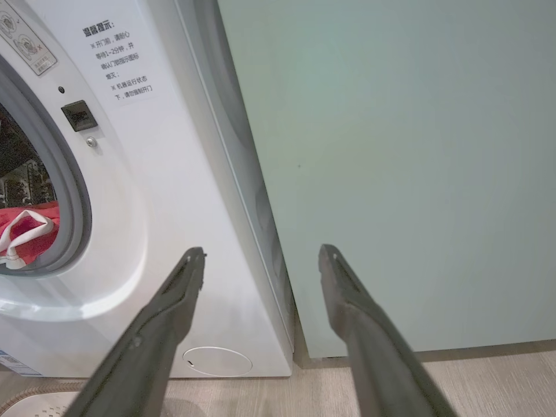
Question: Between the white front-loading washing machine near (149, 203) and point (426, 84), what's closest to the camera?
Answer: It's point (426, 84).

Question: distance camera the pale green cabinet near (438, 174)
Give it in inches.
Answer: About 9.4 in from the camera.

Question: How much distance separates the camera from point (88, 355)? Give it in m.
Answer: Looks like 0.456 m.

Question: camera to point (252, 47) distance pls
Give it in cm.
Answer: 18.2 cm.

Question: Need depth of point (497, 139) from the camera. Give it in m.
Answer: Somewhere near 0.219 m.

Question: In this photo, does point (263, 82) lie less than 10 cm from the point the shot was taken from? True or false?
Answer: False

